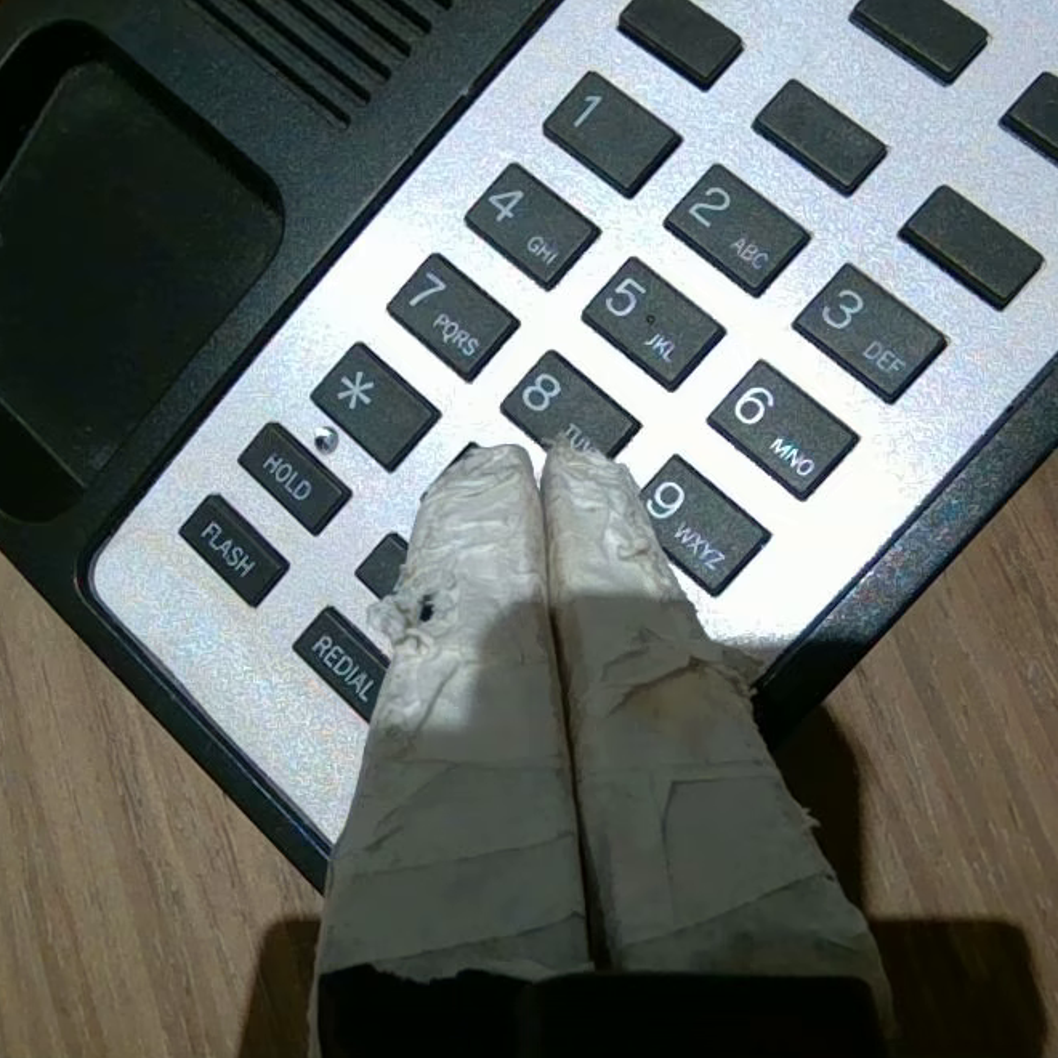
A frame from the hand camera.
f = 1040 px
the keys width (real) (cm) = 1
